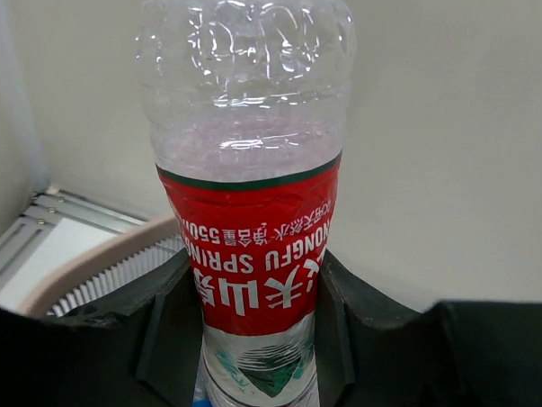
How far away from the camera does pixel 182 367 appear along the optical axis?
0.103 metres

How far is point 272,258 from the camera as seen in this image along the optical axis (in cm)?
10.0

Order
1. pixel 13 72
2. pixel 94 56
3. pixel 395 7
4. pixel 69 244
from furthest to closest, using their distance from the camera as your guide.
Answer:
pixel 69 244, pixel 13 72, pixel 94 56, pixel 395 7

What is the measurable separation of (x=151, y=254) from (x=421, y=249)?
1.473ft

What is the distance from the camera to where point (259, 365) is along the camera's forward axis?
0.121 metres

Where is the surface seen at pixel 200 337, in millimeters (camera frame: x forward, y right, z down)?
(127, -25, 48)

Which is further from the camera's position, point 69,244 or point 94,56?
point 69,244

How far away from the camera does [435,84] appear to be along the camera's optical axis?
398 mm

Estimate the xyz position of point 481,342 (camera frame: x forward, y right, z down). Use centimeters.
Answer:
(3.2, 2.0, 1.3)

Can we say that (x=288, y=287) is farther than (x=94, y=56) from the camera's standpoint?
No

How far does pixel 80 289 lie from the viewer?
27.1 cm

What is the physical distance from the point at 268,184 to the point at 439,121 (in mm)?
406

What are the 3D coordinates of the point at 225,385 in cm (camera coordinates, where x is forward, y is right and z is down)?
(13.2, -1.7, 6.9)

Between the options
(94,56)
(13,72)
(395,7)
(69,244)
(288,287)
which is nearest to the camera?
(288,287)

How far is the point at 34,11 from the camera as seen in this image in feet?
1.469

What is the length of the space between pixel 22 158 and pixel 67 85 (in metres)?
0.200

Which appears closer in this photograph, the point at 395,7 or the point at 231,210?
the point at 231,210

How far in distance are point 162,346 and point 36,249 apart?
2.012 feet

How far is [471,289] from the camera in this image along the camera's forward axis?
0.625 m

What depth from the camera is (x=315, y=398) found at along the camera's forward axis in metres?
0.144

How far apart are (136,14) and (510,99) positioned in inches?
17.42

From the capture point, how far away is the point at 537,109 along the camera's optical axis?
39.1cm

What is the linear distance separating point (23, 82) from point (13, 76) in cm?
1.3
